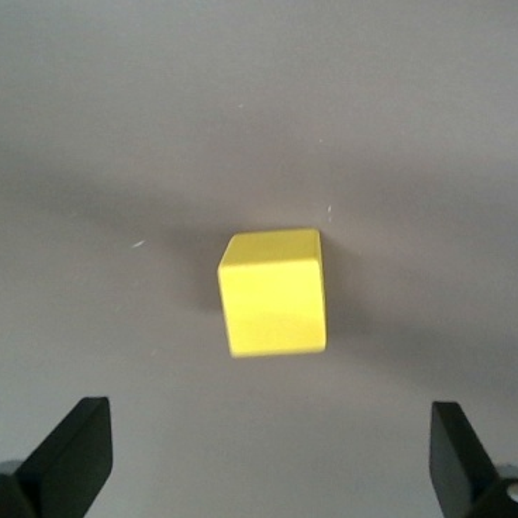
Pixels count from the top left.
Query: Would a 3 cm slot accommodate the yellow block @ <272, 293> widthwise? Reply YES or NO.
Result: NO
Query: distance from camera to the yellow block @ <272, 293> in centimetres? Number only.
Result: 26.6
